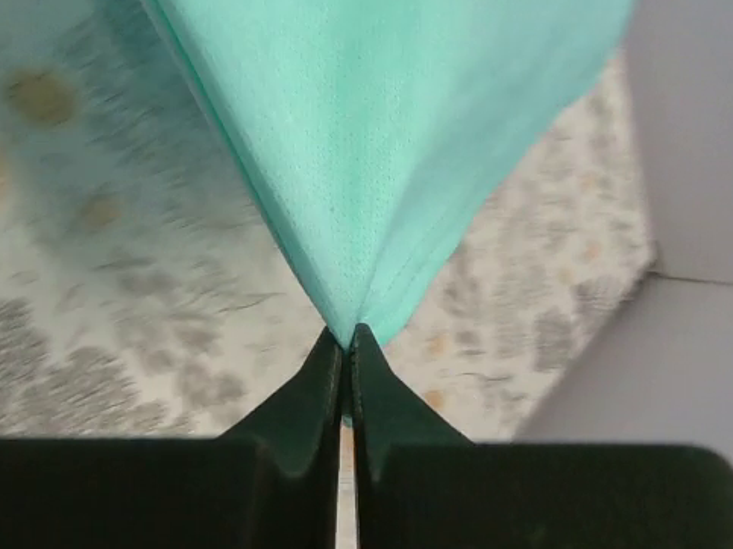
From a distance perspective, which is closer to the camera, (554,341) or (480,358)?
(480,358)

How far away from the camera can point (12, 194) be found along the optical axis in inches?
8.19

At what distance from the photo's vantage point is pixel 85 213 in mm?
226

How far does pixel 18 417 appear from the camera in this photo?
0.219 metres

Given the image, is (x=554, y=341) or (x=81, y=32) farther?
(x=554, y=341)

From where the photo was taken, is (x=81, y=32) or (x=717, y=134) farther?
(x=717, y=134)

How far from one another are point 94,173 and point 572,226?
1.194ft

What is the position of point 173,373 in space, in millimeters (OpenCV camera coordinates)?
(-84, 43, 259)

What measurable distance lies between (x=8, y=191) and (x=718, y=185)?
0.538m

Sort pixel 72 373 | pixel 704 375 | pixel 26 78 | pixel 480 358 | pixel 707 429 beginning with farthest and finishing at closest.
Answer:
pixel 704 375, pixel 707 429, pixel 480 358, pixel 72 373, pixel 26 78

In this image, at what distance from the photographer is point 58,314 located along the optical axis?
0.735 feet

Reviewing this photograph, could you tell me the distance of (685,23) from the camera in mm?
466

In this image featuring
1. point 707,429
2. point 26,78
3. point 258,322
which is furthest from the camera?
point 707,429

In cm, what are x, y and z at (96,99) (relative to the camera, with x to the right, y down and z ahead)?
(-10.3, -6.7, 22.3)

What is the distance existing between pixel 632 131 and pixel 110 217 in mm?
460

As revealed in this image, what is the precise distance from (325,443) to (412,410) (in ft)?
0.056

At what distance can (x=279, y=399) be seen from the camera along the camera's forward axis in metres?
0.096

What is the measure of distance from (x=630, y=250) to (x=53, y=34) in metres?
0.496

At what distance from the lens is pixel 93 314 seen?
0.233m

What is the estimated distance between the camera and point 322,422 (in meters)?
0.086

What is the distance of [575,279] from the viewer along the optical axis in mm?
487

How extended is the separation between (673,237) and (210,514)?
627 millimetres

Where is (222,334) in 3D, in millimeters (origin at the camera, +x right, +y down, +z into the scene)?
(-66, 27, 273)
